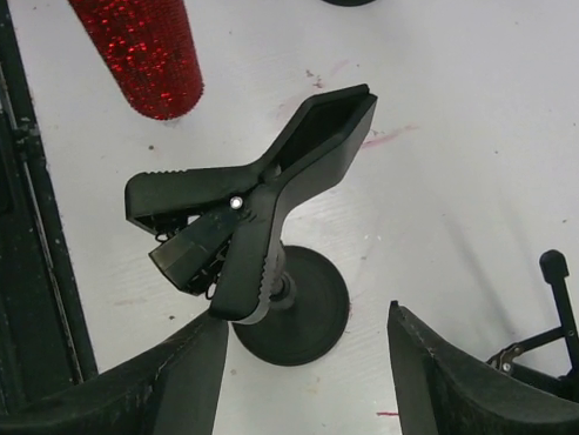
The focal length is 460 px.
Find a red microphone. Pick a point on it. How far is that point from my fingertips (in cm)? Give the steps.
Where the fingertips would meet: at (307, 316), depth ≈ 14.9 cm
Red microphone: at (130, 12), depth ≈ 14.9 cm
Forward = object depth - fingertip depth = 14.9 - 14.9 = 0.0 cm
Right of the fingertips ≈ -5.8 cm
Down from the fingertips ≈ -9.9 cm
Straight-line distance = √(forward² + right² + down²) = √(0.0² + (-5.8)² + (-9.9)²) = 11.5 cm
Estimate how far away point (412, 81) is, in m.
0.475
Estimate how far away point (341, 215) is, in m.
0.447
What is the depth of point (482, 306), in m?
0.433
